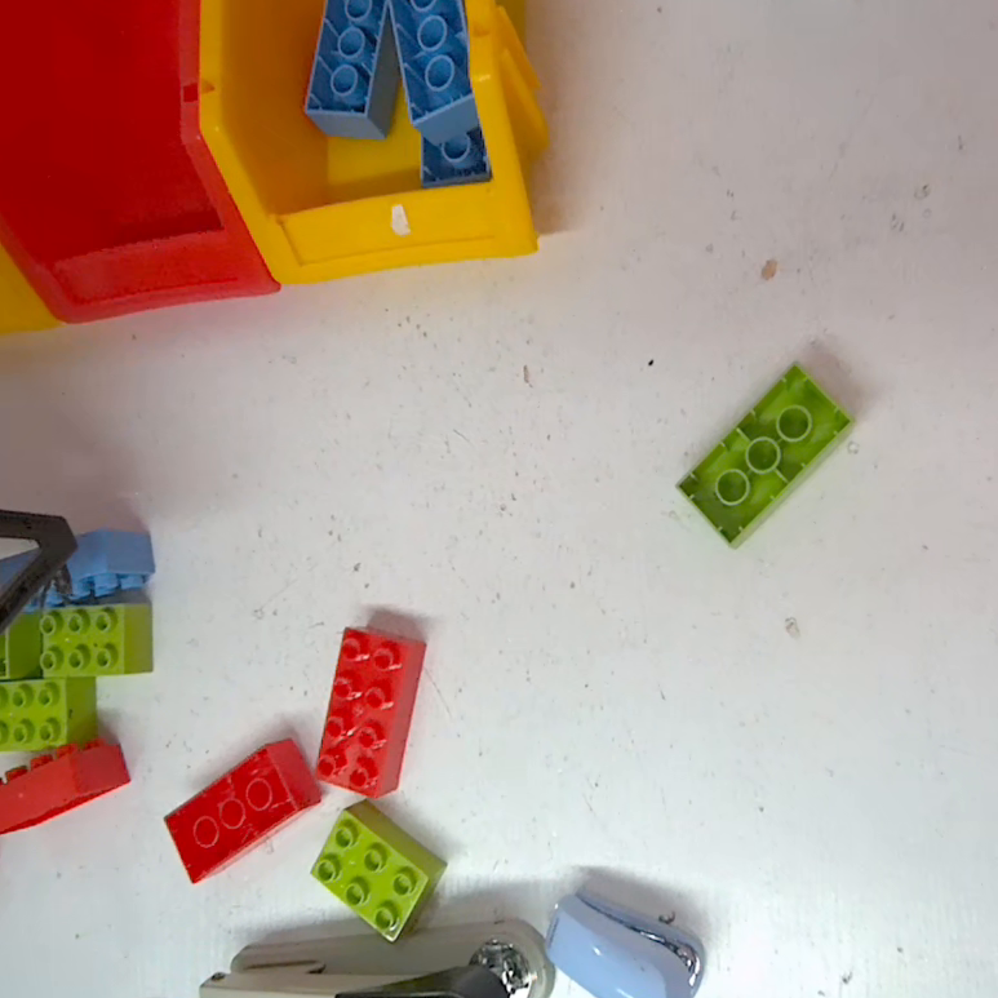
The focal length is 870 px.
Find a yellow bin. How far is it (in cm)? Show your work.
Pixel: (341, 216)
Endpoints: (200, 35), (518, 35)
Apparent span = 518 - 200 = 318 px
Physical span: about 12.7 cm
Distance = focal length * physical span / apparent span = 870 * 12.7 / 318 = 34.7 cm
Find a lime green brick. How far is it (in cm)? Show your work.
Pixel: (92, 635)
Endpoints: (41, 643), (150, 638)
Apparent span = sqrt((150 - 41)^2 + (643 - 638)^2) = 109 px
Physical span: about 5.3 cm
Distance = focal length * physical span / apparent span = 870 * 5.3 / 109 = 42.3 cm
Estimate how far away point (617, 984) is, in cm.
32.3
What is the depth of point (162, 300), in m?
0.398
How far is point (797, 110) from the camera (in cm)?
35.6
